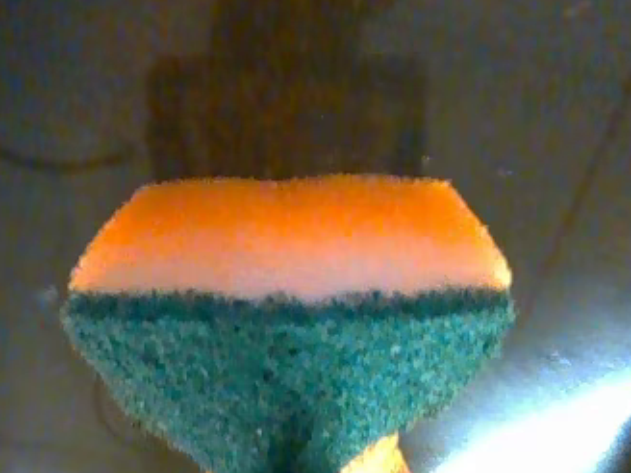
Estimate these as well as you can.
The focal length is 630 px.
(1) how much further back is the spot at (x=37, y=445) compared to the spot at (x=268, y=389)
Solution: 3.0 in.
(2) If you measured straight from the spot at (x=435, y=458) to the spot at (x=618, y=262) with a ruler, what would you get?
Solution: 2.6 in.
(3) Estimate how far from the lens the spot at (x=170, y=387) is.
Solution: 3.0 in.
(4) Is it the spot at (x=41, y=266) or the spot at (x=435, y=458) that's closer to the camera?
Solution: The spot at (x=41, y=266).
(5) What's the length of the vector from the spot at (x=587, y=310) to the spot at (x=268, y=389)?
Solution: 3.7 in.
(6) Could you work out the distance between the spot at (x=41, y=266) and the spot at (x=170, y=387)?
Solution: 2.7 in.
(7) Tell me the distance from the viewpoint to the spot at (x=587, y=310).
Solution: 5.6 in.
